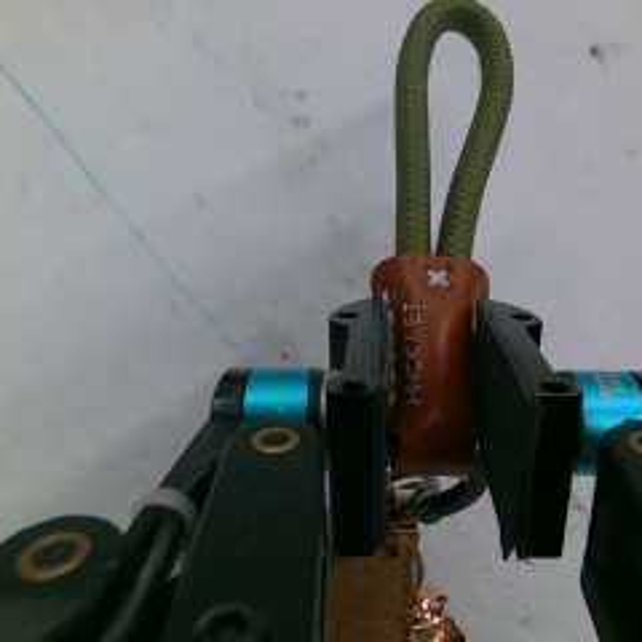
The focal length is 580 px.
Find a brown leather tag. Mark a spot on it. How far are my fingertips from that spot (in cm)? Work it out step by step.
Where the fingertips would meet: pixel (427, 353), depth ~ 11.2 cm
Brown leather tag: pixel (434, 287), depth ~ 10.3 cm
Ahead = object depth - fingertip depth = 10.3 - 11.2 = -0.9 cm
Right of the fingertips ~ 0.0 cm
Down from the fingertips ~ -1.2 cm
Total distance = sqrt(ahead**2 + right**2 + down**2) = sqrt((-0.9)**2 + 0.0**2 + (-1.2)**2) = 1.5 cm
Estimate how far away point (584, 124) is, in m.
0.20
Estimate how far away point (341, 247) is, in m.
0.17
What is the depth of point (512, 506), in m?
0.08
